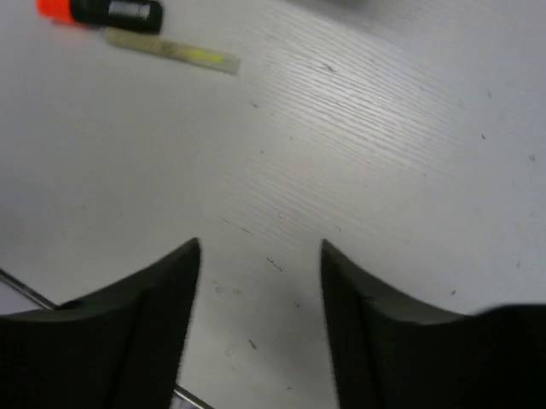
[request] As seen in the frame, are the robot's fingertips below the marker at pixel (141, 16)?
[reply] Yes.
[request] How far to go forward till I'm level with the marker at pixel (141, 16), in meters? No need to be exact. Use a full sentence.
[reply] Along where the gripper points, the separation between its tips and the marker at pixel (141, 16) is 0.20 m.
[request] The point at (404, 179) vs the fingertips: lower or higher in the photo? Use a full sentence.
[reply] In the photo, the point at (404, 179) appears higher than the fingertips.
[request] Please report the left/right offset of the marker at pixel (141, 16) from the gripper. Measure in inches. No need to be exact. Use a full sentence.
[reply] For the fingers to line up with the marker at pixel (141, 16), the hand should shift 4 in to the left.
